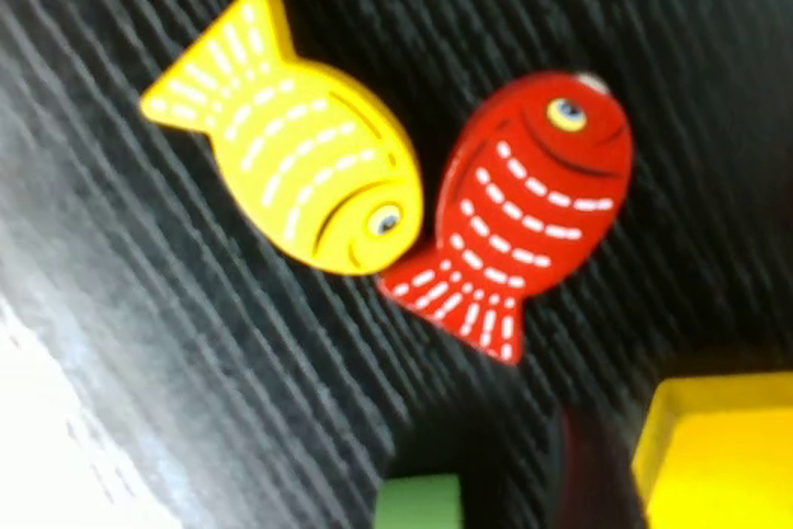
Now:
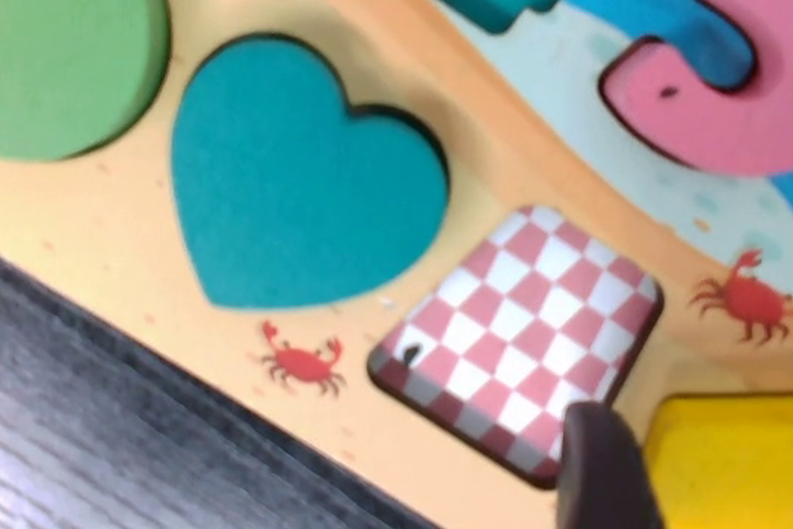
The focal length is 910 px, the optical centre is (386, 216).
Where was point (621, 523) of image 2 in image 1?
on the gripper
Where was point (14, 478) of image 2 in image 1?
out of view
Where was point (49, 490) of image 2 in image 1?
out of view
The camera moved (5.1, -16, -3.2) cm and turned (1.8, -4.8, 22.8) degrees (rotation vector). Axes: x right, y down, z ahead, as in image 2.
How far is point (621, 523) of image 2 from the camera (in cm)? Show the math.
Match in image 1: it moves with the camera, so can't triangulate
Depth ≈ 8.4 cm
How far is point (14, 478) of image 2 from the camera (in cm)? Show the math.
Match in image 1: out of view, so can't triangulate
Depth ≈ 14.6 cm
